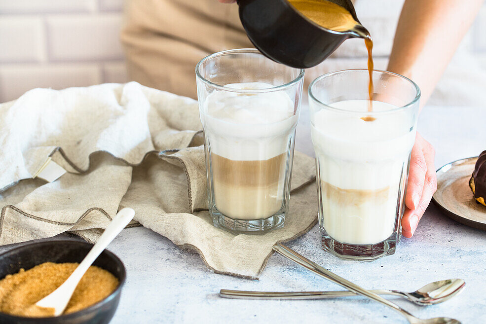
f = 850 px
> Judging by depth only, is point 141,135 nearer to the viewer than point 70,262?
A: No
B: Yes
A
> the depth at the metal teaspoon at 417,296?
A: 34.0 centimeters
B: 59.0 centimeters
B
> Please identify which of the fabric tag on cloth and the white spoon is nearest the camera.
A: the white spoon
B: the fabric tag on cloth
A
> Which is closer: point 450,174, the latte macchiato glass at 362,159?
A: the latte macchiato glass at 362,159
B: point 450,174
A
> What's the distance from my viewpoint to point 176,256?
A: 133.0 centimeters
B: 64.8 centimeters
B
